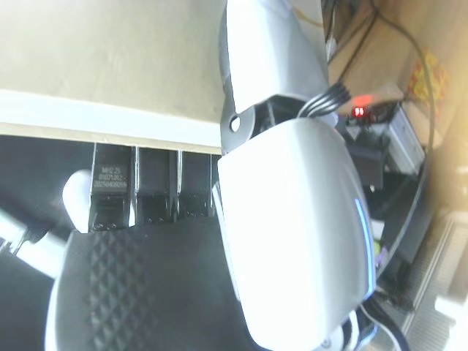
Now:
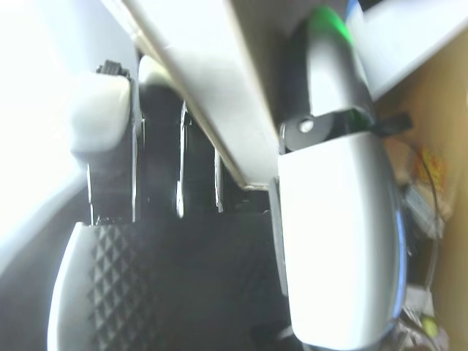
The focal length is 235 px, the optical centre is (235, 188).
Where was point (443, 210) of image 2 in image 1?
[433, 143]
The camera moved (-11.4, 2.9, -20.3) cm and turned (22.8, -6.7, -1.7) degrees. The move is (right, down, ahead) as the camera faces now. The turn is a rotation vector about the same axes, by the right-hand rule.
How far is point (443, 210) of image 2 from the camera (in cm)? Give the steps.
Same point in image 1: (433, 143)
Lens distortion: too large to triangulate
Depth by eye ≈ 61.2 cm
